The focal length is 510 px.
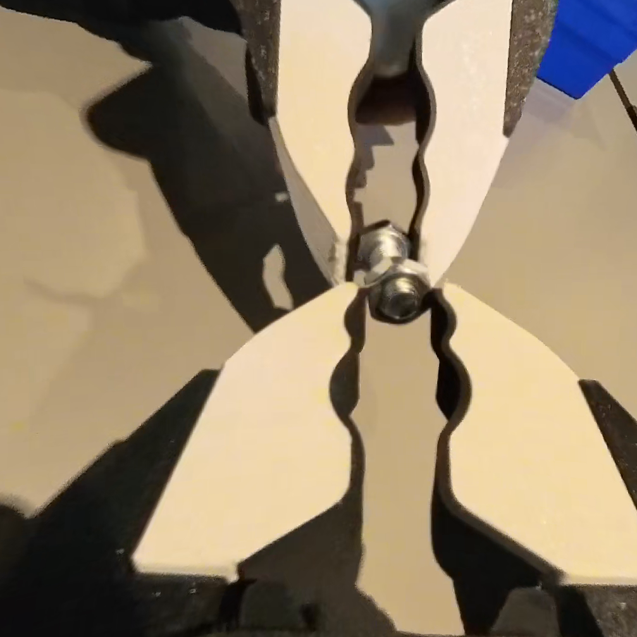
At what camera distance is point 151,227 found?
0.22 m

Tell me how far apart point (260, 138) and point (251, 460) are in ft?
0.76

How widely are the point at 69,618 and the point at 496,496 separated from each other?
5.3 centimetres

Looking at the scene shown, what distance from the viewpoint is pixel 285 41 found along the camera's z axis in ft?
0.49

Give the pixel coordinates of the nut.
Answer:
[391,278]

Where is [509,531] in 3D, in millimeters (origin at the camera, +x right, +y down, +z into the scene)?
(25, 28, 63)

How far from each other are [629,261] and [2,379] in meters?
0.40

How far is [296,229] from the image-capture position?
0.827 ft

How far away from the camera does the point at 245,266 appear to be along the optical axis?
9.03 inches

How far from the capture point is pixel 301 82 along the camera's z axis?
0.15 metres

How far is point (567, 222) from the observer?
364 millimetres

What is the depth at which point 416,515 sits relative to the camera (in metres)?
0.20

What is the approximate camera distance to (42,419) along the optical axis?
170 millimetres

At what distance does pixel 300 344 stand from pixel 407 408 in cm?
13.3

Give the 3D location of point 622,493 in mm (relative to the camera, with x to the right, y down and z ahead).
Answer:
(42, 24, 65)
